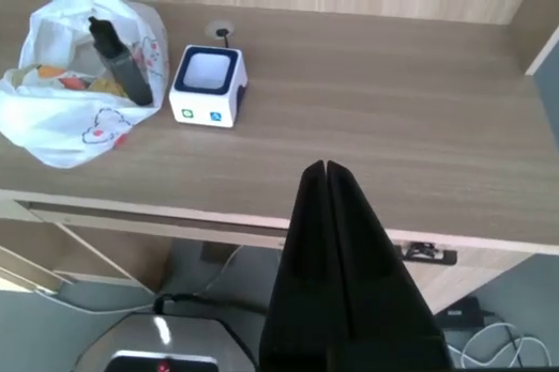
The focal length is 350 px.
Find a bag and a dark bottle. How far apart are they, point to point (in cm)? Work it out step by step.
Bag: at (64, 113), depth ≈ 47.3 cm
Dark bottle: at (115, 53), depth ≈ 49.8 cm
Gap across the image ≈ 10.7 cm
Depth gap = 49.8 − 47.3 = 2.5 cm
Distance = √(gap across the image² + depth gap²) = √(10.7² + 2.5²) = 11.0 cm
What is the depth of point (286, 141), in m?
0.547
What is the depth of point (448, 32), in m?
0.691
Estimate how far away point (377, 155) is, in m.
0.537
